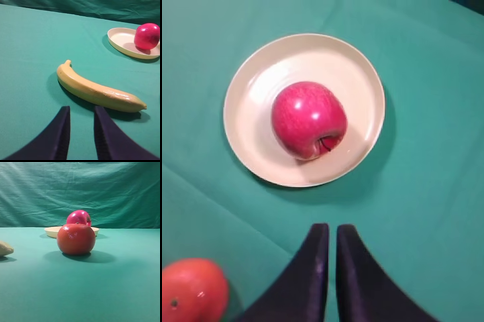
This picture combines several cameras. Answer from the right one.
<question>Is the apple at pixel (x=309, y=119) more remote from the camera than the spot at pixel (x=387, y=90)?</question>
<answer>No.</answer>
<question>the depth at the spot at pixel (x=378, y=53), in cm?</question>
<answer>39.2 cm.</answer>
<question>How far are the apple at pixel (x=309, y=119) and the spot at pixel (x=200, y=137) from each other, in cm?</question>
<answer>16.9 cm.</answer>
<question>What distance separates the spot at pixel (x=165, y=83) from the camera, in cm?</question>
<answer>42.7 cm.</answer>
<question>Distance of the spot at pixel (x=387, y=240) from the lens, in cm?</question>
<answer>34.6 cm.</answer>
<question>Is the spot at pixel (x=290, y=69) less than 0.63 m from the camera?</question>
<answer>Yes.</answer>
